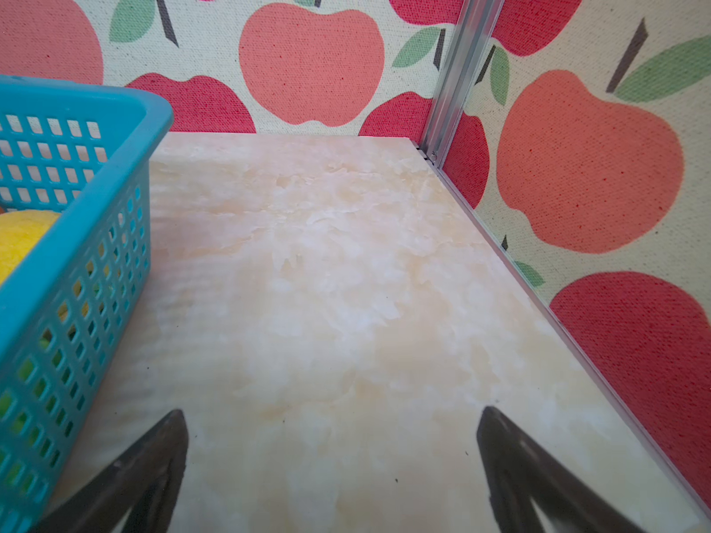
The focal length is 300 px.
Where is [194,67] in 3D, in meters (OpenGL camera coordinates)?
(-0.197, 0.228, -0.339)

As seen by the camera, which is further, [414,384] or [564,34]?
[564,34]

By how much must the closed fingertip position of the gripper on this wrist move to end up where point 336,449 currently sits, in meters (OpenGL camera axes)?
(-0.002, -0.043, -0.064)

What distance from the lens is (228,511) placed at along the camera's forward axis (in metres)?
0.133

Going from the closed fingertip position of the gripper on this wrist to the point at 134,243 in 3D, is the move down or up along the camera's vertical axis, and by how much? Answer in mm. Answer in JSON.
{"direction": "up", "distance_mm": 59}

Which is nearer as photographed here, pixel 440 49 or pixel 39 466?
pixel 39 466

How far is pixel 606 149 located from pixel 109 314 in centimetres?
37.7

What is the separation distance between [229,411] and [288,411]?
0.103 feet

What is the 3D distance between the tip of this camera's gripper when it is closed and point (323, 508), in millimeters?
76

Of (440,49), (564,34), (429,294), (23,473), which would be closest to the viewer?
(23,473)

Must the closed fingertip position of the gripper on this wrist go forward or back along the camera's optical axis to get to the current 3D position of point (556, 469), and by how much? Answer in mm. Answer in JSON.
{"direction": "back", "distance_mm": 22}

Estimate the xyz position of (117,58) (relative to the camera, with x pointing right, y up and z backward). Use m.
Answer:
(-0.274, 0.224, -0.312)

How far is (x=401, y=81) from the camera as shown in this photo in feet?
1.367

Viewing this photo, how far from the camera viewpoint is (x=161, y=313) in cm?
18.5

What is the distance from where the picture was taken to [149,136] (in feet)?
0.480

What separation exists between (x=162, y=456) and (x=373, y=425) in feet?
0.382

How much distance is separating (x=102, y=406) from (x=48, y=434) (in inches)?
1.44

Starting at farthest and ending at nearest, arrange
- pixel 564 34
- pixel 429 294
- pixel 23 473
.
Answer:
pixel 564 34
pixel 429 294
pixel 23 473

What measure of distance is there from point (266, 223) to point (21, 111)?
0.544 feet

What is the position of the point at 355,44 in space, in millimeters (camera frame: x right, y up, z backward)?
(-1, 266, -371)

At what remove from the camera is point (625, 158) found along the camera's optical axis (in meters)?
0.253

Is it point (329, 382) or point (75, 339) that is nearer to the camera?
point (75, 339)

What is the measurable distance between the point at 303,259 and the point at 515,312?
0.172 meters

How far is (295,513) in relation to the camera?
0.139m

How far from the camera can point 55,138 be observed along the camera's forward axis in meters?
0.171

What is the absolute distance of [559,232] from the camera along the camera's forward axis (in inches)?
12.29

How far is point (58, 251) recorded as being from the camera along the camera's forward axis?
0.297 ft
